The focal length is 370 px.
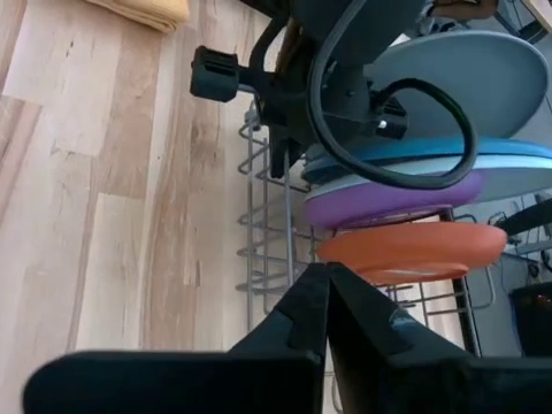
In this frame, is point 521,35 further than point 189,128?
Yes

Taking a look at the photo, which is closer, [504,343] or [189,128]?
[189,128]

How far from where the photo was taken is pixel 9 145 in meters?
0.323

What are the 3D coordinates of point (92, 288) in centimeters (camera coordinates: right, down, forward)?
(-15.8, 7.0, 32.5)

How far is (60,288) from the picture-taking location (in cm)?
31.1

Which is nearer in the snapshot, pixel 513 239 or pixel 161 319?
pixel 161 319

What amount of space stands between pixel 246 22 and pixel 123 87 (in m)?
0.235

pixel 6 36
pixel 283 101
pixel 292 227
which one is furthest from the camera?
pixel 292 227

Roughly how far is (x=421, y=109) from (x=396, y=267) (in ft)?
0.498

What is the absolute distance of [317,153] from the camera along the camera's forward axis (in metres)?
0.367

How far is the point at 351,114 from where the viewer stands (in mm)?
244

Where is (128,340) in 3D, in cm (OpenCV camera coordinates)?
(-12.8, 11.7, 32.8)

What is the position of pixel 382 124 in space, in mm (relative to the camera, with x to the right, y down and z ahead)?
(86, -66, 298)

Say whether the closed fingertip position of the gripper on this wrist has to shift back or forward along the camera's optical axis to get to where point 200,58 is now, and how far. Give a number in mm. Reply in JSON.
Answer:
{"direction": "forward", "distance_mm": 160}

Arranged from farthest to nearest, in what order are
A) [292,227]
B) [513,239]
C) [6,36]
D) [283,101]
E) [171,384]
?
[513,239] → [292,227] → [6,36] → [283,101] → [171,384]

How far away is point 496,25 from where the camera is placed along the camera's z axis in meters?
2.932

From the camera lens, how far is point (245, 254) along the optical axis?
420 mm

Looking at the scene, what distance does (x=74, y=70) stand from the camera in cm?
37.5

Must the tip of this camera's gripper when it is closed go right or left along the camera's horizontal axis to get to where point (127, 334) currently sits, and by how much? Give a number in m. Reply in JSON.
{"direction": "left", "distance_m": 0.144}

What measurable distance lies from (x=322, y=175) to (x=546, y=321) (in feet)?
7.989

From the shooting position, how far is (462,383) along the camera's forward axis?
3.5cm

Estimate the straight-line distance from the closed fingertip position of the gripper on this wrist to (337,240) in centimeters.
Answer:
25.8

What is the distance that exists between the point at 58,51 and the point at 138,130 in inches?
4.11

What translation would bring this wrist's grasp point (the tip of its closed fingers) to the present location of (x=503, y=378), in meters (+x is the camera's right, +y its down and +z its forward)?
(0.006, -0.003, -0.075)

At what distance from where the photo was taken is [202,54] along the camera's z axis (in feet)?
0.890

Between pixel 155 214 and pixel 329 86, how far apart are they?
0.734ft

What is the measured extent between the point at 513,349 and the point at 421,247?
2335mm
